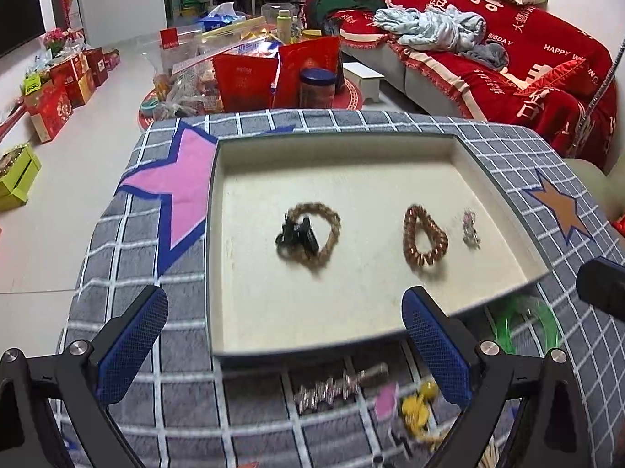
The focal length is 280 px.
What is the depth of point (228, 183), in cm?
28.2
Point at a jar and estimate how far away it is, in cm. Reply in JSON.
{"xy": [315, 80], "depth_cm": 63.7}
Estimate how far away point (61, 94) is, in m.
1.504
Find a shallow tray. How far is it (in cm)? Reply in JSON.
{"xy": [267, 305], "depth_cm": 19.3}
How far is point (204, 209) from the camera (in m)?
0.259
